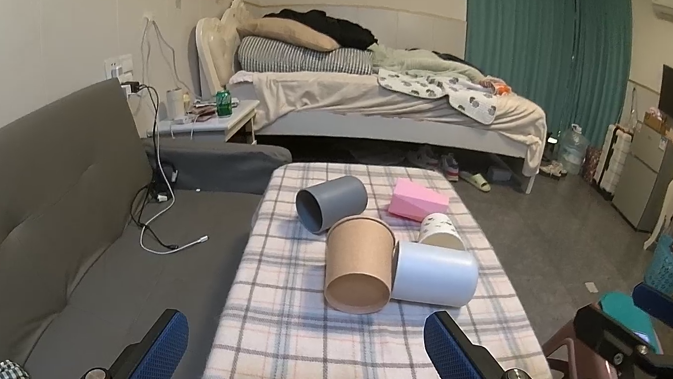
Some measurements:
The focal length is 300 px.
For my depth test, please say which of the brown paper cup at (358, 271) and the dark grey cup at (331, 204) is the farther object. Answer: The dark grey cup is deeper.
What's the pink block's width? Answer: Around 61 mm, I'd say.
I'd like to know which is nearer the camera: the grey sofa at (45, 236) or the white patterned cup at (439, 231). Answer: Pretty sure it's the white patterned cup.
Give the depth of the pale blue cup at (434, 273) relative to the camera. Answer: That's 318 mm.
